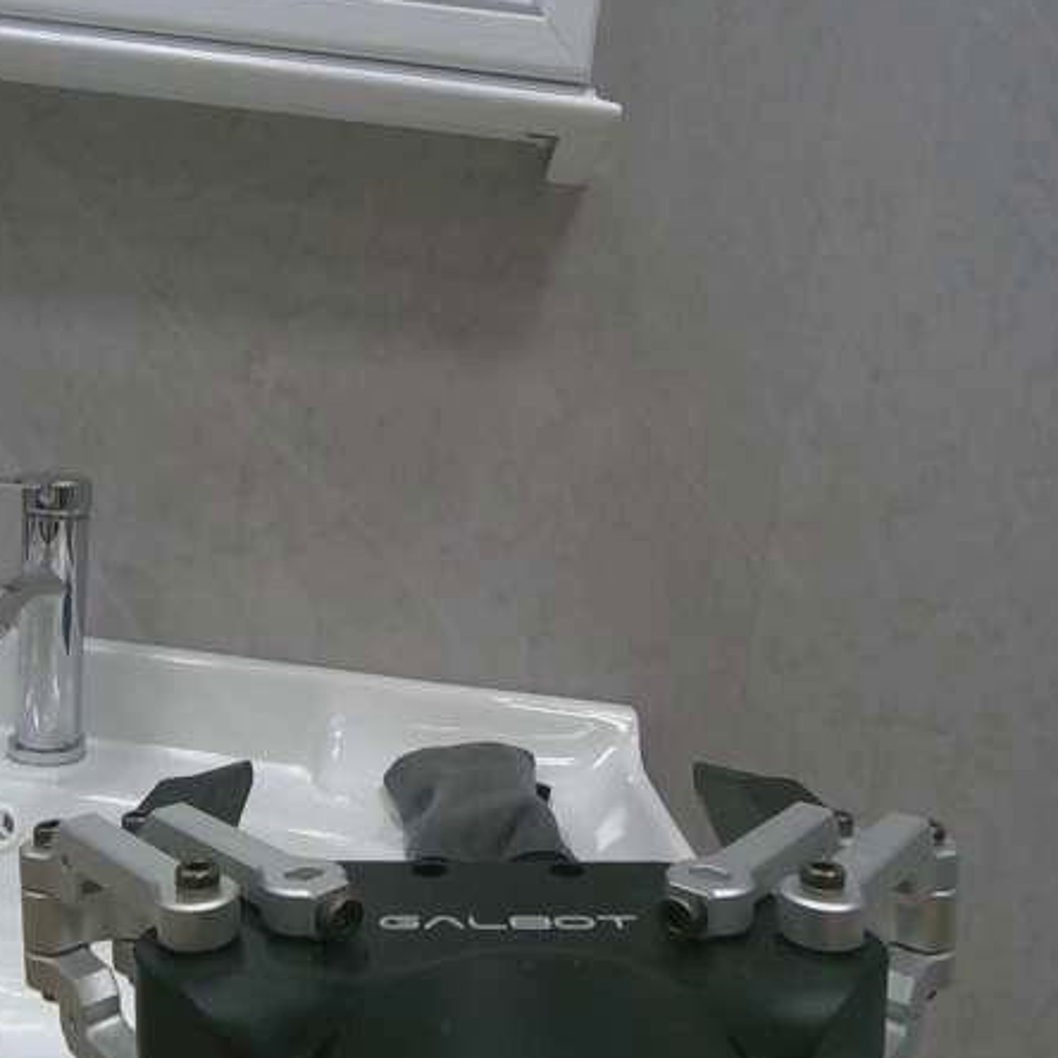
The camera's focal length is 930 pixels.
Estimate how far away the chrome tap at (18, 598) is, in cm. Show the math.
True span ≈ 18.2 cm
Edges: (14, 756), (22, 479)
Span in pixels = √((22 − 14)² + (756 − 479)²) = 277 px
Distance = focal length × true span / span in pixels = 930 × 18.2 / 277 = 61.1 cm
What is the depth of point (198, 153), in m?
0.631
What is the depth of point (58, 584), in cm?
57.9
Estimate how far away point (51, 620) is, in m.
0.585
